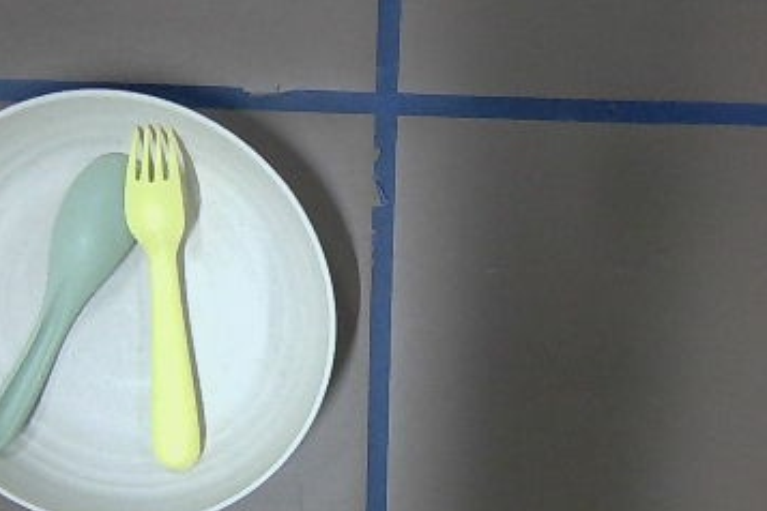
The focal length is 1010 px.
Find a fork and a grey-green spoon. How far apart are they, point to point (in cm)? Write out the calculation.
Fork: pixel (155, 205), depth ≈ 43.8 cm
Grey-green spoon: pixel (89, 243), depth ≈ 44.5 cm
Offset in the image plane ≈ 3.6 cm
Depth offset = 44.5 − 43.8 = 0.7 cm
Total distance = √(offset in the image plane² + depth offset²) = √(3.6² + 0.7²) = 3.7 cm
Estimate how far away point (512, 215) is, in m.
0.460
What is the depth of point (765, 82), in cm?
44.5
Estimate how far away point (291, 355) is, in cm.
46.7
